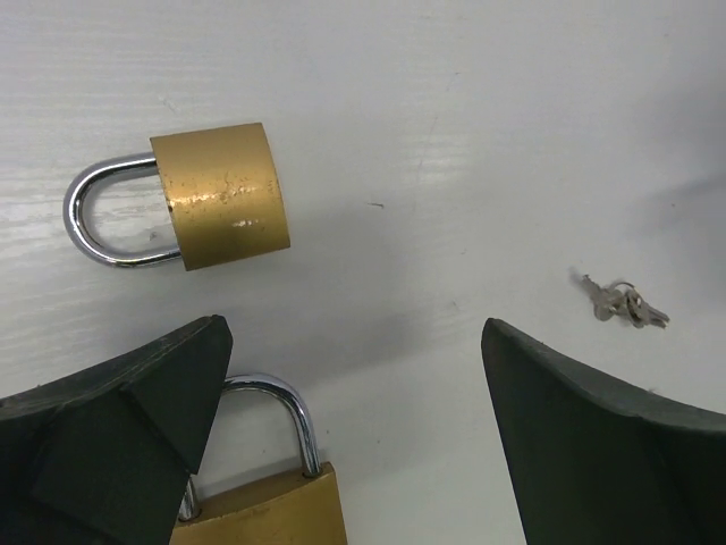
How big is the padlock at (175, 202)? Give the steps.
True size: about 7.5 cm
Edge pixels: (65, 225), (277, 182)
Apparent size = sqrt((277 - 65)^2 + (225 - 182)^2) = 216 px
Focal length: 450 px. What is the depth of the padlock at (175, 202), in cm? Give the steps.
Distance from the camera = focal length * true size / apparent size = 450 * 7.5 / 216 = 15.6 cm
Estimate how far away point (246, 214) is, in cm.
16.2
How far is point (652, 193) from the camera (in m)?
0.262
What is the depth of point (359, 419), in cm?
20.2
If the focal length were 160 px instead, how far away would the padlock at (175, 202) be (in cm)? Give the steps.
Distance from the camera = focal length * true size / apparent size = 160 * 7.5 / 216 = 5.6 cm
